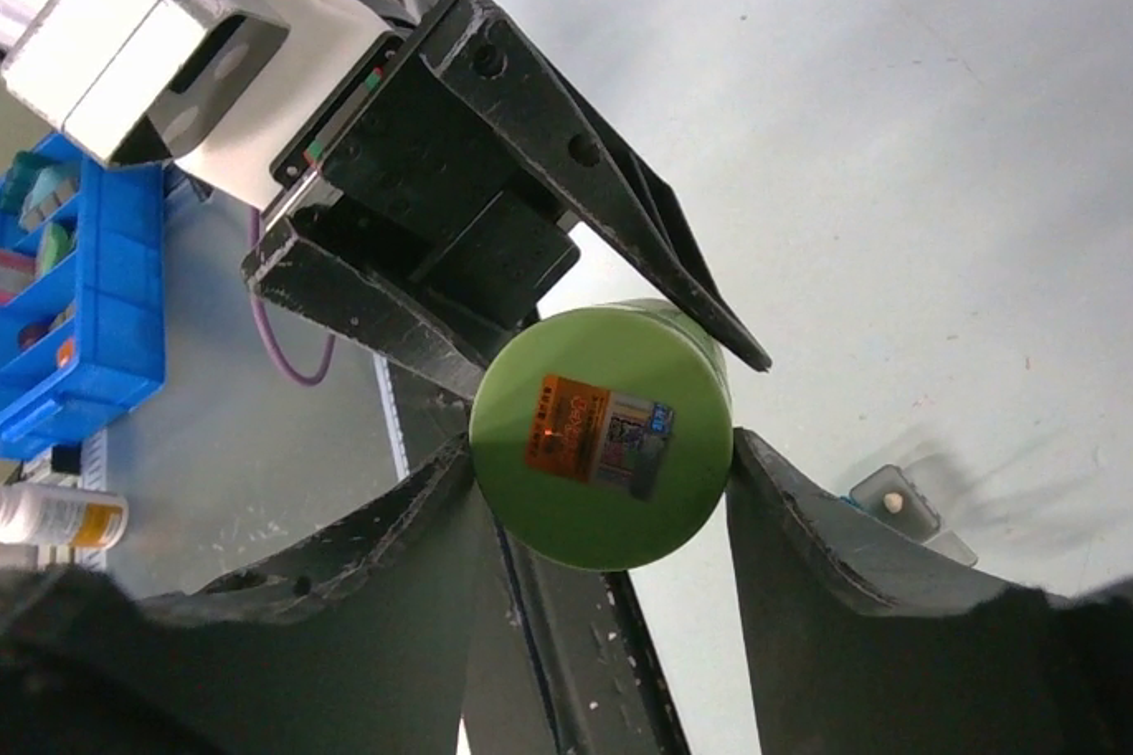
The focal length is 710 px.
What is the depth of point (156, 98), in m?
0.132
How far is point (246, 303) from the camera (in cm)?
65.7
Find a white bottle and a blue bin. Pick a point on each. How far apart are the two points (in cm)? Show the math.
White bottle: pixel (33, 514), depth ≈ 57.4 cm
Blue bin: pixel (33, 403), depth ≈ 62.7 cm
Gap across the image ≈ 9.7 cm
Depth gap = 62.7 - 57.4 = 5.3 cm
Straight-line distance = sqrt(gap across the image^2 + depth gap^2) = sqrt(9.7^2 + 5.3^2) = 11.1 cm
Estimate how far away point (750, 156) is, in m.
0.464
